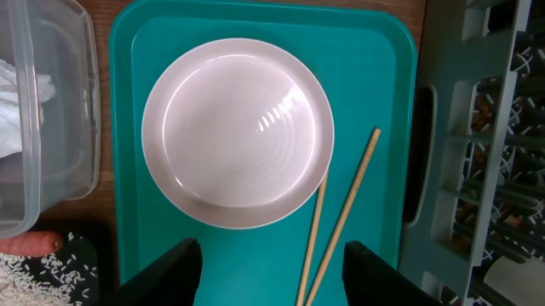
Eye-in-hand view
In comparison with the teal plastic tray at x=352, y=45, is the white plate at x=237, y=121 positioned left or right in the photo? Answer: left
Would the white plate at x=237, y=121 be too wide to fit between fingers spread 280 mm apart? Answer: nope
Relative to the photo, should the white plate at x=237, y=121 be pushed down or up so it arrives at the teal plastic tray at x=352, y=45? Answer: up
